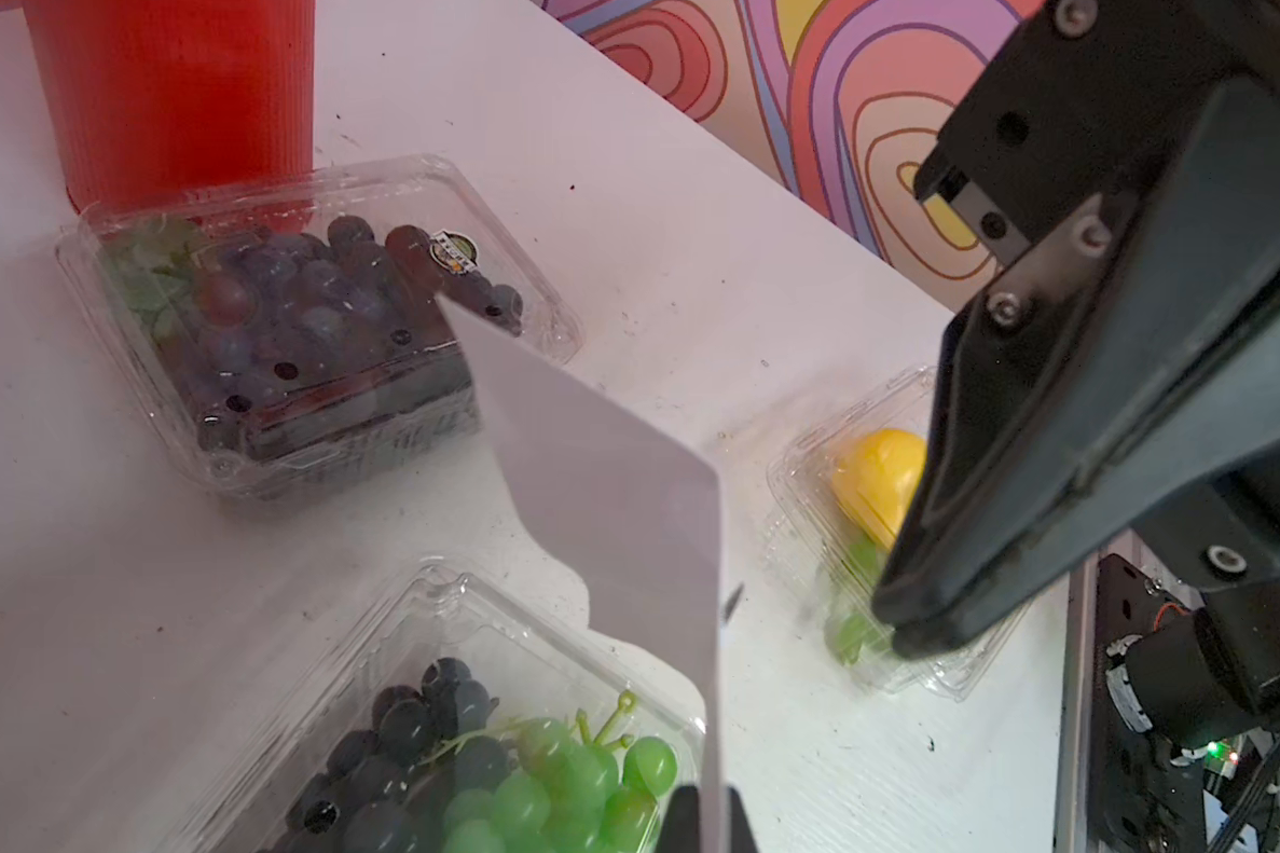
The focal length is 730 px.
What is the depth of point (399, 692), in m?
0.27
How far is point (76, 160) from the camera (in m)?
0.33
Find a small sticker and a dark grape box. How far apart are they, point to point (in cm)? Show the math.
Small sticker: pixel (453, 250), depth ≈ 33.7 cm
Dark grape box: pixel (259, 294), depth ≈ 28.8 cm
Difference in the image plane ≈ 6.7 cm
Depth difference = 33.7 - 28.8 = 4.9 cm
Distance = √(difference in the image plane² + depth difference²) = √(6.7² + 4.9²) = 8.3 cm
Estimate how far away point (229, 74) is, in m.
0.31
